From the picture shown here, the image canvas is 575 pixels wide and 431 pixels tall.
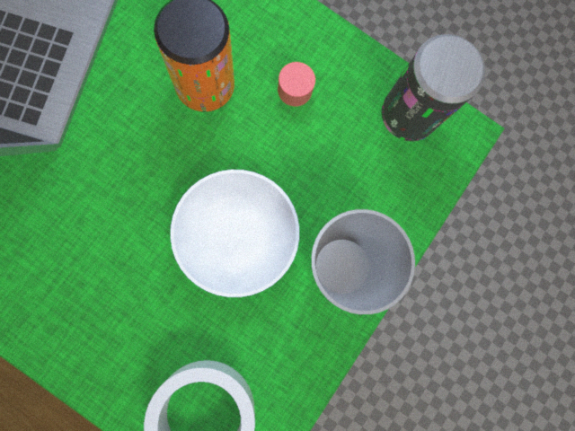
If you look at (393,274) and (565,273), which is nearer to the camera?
(393,274)

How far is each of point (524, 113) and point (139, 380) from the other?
1256mm

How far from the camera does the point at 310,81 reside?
52.2 cm

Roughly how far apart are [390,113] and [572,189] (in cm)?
104.3

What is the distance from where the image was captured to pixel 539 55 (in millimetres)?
1374

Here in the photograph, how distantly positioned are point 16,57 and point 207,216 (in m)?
0.267

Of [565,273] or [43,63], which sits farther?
[565,273]

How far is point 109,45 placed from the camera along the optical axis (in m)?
0.542

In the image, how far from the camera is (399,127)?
0.521 metres

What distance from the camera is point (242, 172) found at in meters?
0.497

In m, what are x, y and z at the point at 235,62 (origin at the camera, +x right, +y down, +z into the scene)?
(-0.059, -0.174, 0.550)

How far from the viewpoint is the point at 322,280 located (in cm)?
51.5

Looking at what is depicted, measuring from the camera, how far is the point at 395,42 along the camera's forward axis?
1349 millimetres

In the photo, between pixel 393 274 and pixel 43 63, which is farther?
pixel 43 63

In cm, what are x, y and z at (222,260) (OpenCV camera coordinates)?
(-6.9, 4.8, 51.1)

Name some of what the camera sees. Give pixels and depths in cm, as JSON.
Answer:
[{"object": "cylinder", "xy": [296, 83], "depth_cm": 52.0}, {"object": "cup", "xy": [363, 261], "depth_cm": 52.1}, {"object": "can", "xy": [197, 52], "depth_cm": 41.9}, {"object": "bowl", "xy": [234, 233], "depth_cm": 51.6}]

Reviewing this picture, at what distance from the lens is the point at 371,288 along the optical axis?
0.487 m

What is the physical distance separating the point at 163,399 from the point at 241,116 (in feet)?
0.990
